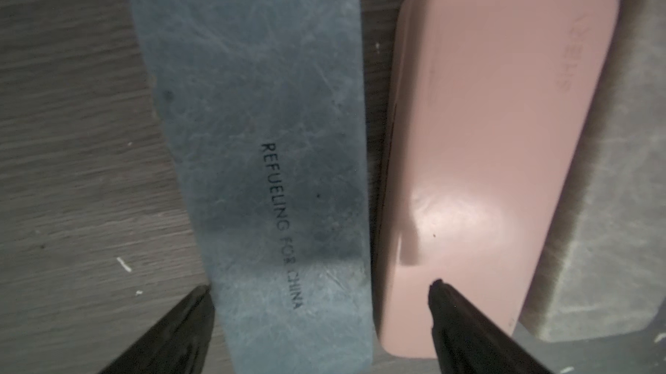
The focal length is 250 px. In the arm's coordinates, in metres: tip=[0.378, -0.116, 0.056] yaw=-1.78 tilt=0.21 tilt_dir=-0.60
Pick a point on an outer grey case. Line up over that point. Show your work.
Outer grey case: pixel (248, 32)
Where the gripper would land: (316, 292)
Offset right in the picture: about -0.019 m
Offset up in the picture: about 0.088 m
Picture right, in the arm's axes = (cos(yaw), sin(yaw)) = (cos(-1.78), sin(-1.78)) = (-0.208, -0.978)
Picture up, in the arm's axes = (-sin(yaw), cos(yaw)) = (0.978, -0.208)
Move = offset right * picture right + offset up * picture up = -0.019 * (-0.208, -0.978) + 0.088 * (0.978, -0.208) = (0.090, 0.000) m
Goal = tip + move = (0.378, -0.116) + (0.090, 0.000) = (0.468, -0.116) m
Length of the move = sqrt(0.090^2 + 0.000^2) = 0.090 m
Lined up already (within 0.02 m)? 0.090 >= 0.02, so no
